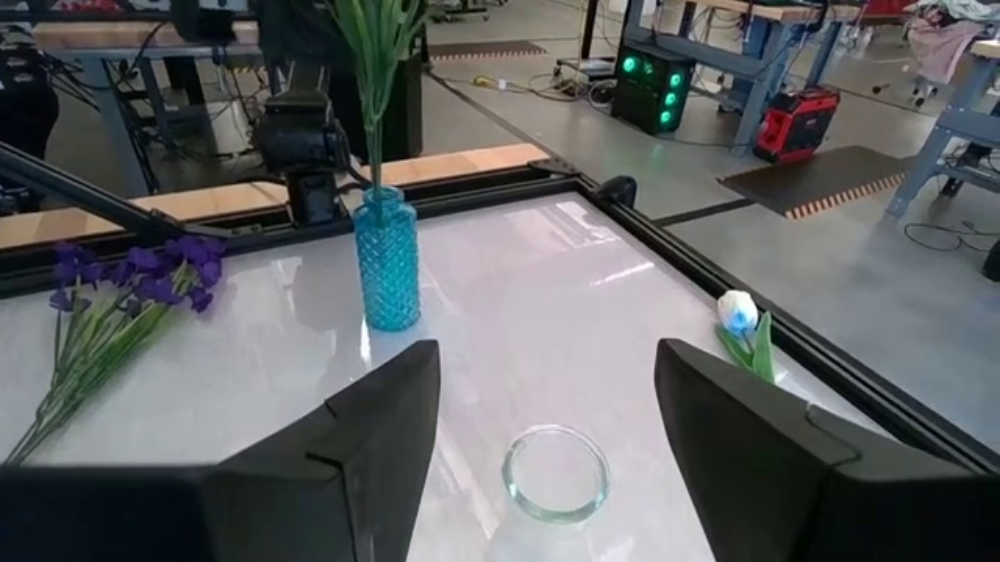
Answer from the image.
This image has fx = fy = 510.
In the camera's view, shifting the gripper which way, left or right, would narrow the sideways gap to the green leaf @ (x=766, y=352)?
right
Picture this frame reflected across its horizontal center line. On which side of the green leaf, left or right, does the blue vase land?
left
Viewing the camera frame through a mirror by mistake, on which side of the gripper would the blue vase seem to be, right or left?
right
